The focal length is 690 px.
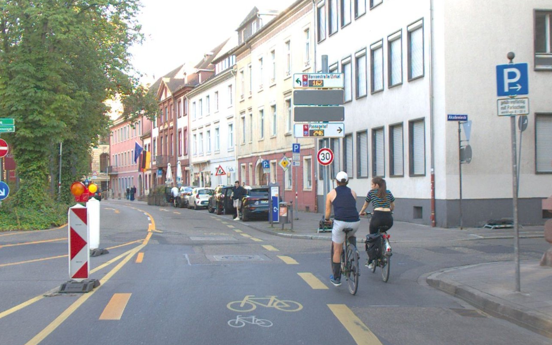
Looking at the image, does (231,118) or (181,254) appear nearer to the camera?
(181,254)

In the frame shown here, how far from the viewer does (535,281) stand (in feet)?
32.7

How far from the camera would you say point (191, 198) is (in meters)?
49.7

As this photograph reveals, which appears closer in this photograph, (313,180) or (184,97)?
(313,180)

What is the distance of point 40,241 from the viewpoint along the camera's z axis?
19032 mm

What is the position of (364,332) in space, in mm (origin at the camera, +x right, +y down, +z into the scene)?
(961, 1646, 7466)

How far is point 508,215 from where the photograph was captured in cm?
2426

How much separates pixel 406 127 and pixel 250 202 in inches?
340

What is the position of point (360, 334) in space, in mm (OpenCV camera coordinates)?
(892, 1642, 7326)

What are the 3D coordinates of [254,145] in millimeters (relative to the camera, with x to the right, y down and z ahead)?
(-1541, -1856, 49690)

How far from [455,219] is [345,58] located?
11987mm

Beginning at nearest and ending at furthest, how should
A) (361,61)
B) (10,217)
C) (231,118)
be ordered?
(10,217), (361,61), (231,118)

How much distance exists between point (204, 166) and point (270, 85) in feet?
66.2

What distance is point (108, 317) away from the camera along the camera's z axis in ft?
26.9

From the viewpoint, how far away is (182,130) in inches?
2844

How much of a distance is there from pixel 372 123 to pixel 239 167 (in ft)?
82.9

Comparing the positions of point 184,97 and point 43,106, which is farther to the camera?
point 184,97

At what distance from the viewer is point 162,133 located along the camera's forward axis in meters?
79.7

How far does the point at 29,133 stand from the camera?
24.4 meters

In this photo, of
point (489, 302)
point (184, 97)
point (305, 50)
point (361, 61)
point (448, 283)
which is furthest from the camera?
point (184, 97)

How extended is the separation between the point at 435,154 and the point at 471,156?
1.77 meters

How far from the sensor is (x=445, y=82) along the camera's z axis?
2399 centimetres

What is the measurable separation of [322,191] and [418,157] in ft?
35.9
